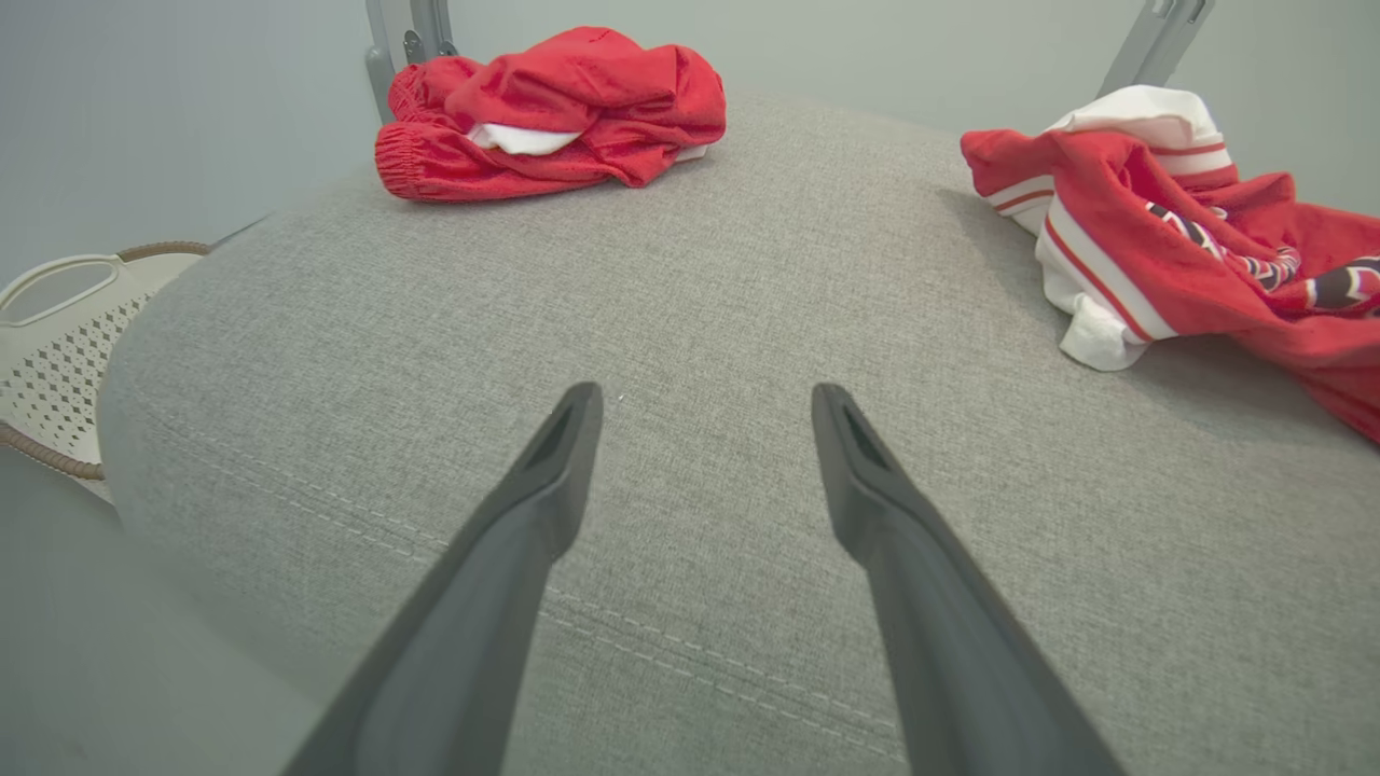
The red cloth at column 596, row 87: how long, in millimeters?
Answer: Estimated 175 mm.
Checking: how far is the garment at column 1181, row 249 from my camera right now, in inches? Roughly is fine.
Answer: I'd estimate 8 in.
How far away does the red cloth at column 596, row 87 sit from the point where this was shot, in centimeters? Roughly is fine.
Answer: It's about 26 cm away.
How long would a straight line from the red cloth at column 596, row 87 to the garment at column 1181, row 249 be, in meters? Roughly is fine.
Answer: 0.26 m
